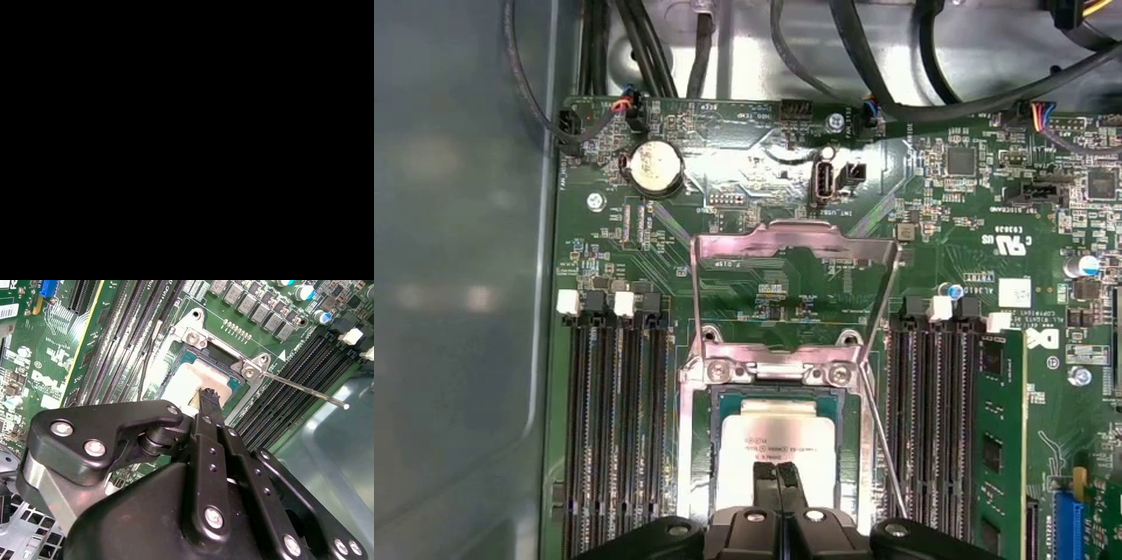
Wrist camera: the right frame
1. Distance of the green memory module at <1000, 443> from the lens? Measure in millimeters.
approximately 160 mm
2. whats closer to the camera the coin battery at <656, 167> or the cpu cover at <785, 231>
the cpu cover
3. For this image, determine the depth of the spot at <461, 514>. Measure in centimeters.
approximately 13.2 cm
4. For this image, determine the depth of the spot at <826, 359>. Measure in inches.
approximately 7.0 in
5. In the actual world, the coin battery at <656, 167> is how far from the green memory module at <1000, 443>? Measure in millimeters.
approximately 161 mm
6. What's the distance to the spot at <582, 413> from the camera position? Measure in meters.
approximately 0.177 m
